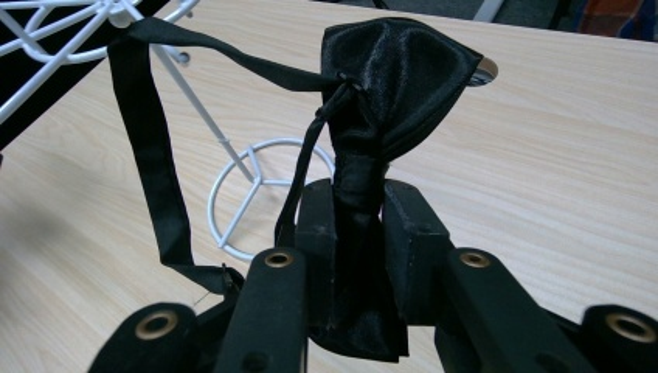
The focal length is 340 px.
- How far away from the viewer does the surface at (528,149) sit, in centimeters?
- 30.4 centimeters
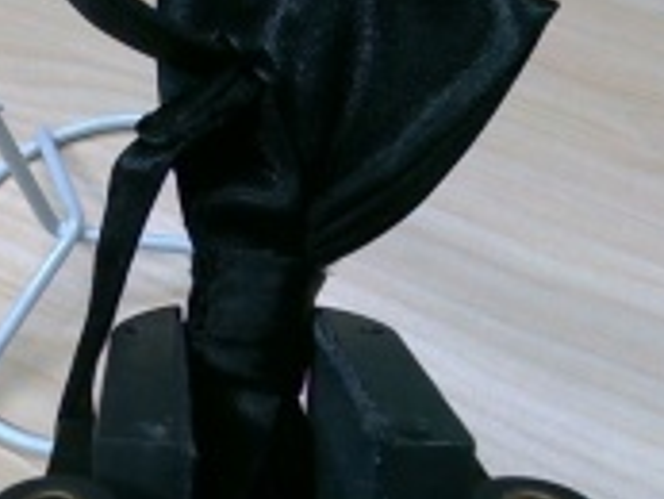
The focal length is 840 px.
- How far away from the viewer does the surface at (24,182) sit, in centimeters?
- 24.4 centimeters
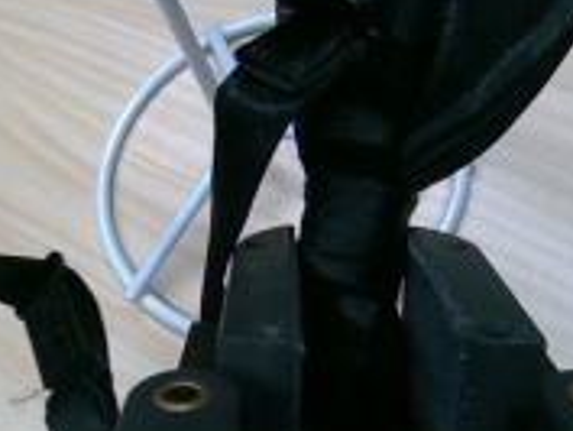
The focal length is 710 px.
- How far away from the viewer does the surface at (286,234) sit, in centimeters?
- 10.8 centimeters
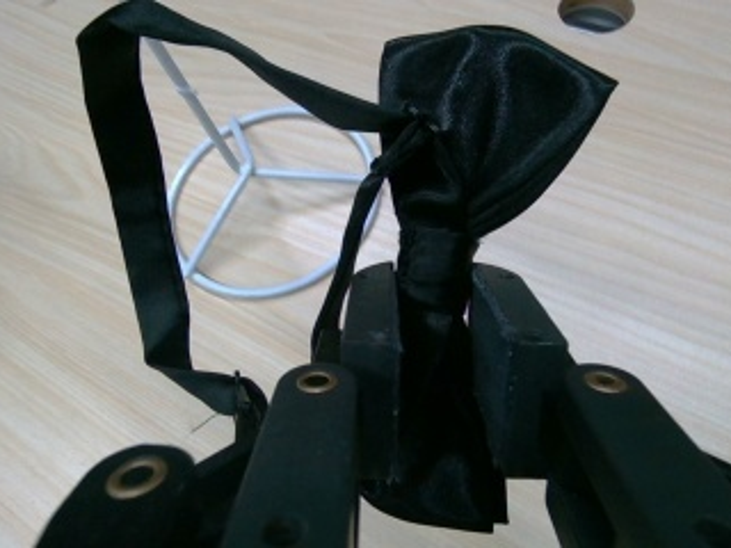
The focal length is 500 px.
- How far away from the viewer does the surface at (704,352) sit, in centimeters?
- 22.6 centimeters
